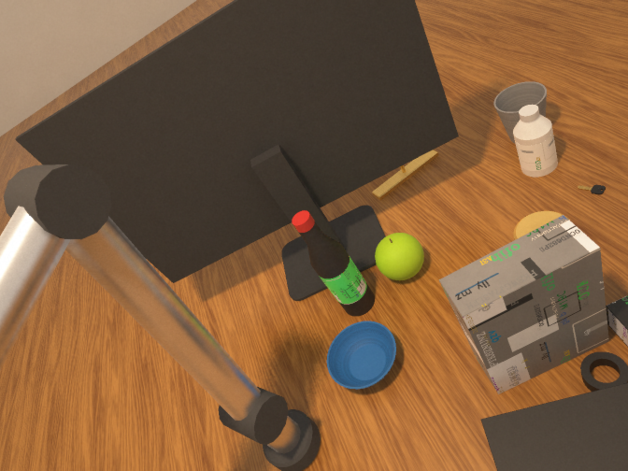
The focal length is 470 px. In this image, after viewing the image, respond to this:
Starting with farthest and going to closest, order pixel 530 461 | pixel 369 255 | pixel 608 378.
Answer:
pixel 369 255 → pixel 608 378 → pixel 530 461

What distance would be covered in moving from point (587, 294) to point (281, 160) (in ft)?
1.548

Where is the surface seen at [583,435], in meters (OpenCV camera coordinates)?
(0.298, 0.222, 0.526)

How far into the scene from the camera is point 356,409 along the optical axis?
0.719 metres

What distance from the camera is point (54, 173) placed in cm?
38.6

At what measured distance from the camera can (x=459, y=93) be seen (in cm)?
112.7

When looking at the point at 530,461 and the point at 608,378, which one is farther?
the point at 608,378

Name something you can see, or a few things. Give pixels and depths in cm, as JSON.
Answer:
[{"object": "bottle", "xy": [535, 142], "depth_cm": 80.1}, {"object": "monitor", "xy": [257, 130], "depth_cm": 76.0}, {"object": "bowl", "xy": [361, 355], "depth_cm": 77.3}]

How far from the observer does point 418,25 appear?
69.9 cm

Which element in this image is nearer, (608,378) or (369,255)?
(608,378)

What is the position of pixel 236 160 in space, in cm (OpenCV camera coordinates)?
(-12.9, -12.6, 78.7)

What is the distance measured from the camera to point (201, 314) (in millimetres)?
1028

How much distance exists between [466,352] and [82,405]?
0.812 meters

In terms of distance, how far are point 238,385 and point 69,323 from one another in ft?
2.844

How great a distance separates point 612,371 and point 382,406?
305 millimetres

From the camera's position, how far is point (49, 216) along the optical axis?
0.385m

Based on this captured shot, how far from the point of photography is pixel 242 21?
0.651m

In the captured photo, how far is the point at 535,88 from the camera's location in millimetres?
894
